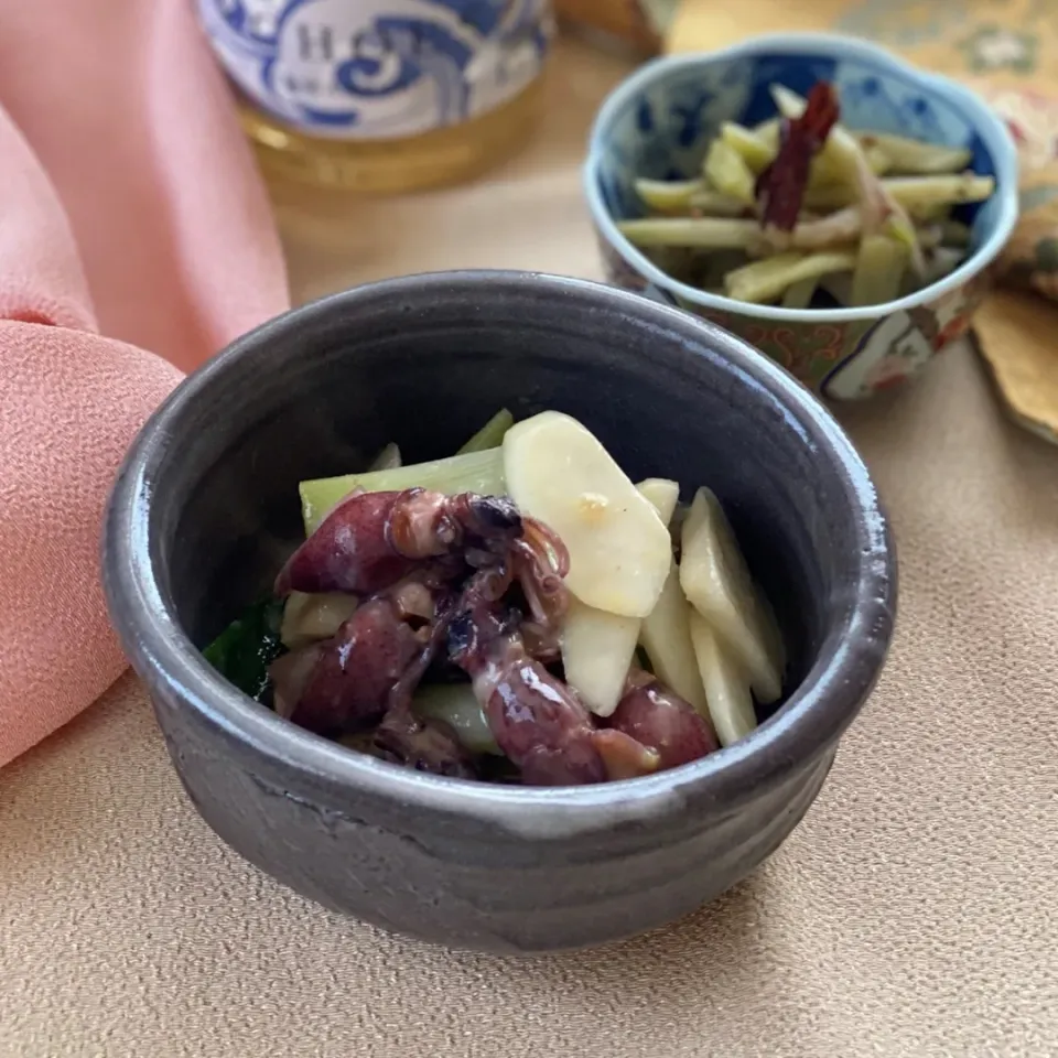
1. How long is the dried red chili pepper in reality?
2.9 cm
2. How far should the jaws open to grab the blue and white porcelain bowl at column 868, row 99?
8.5 cm
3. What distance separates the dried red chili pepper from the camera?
36.5 cm
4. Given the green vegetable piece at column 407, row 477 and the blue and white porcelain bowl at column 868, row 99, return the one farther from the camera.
the blue and white porcelain bowl
